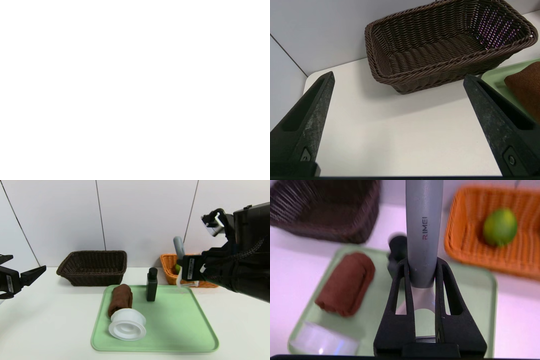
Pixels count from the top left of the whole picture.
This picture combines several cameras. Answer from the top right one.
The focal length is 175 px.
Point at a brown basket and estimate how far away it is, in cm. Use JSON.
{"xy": [442, 63], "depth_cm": 29.4}
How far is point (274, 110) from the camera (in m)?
0.368
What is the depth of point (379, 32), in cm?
42.7
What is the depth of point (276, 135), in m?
0.071
